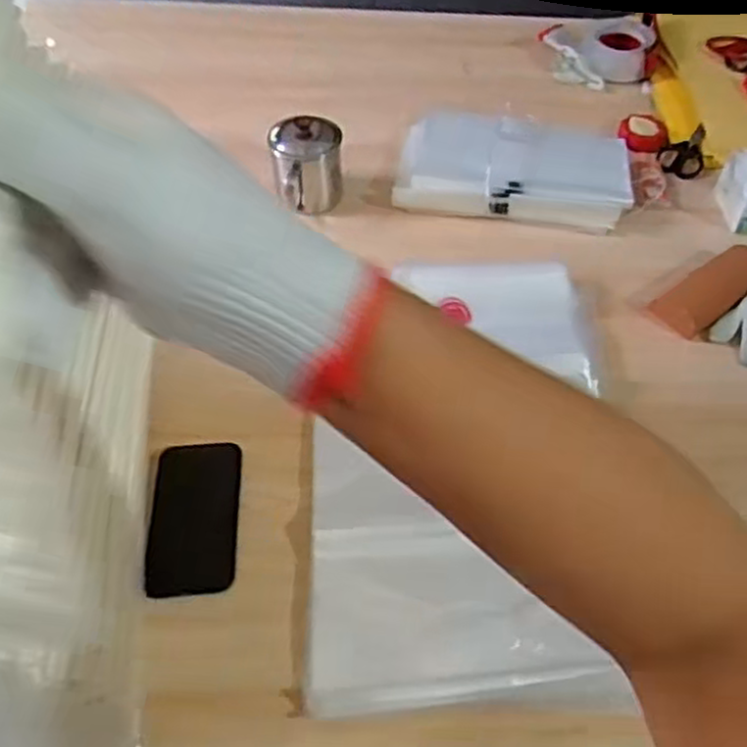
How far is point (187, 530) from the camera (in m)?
0.69
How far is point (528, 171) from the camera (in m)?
0.95
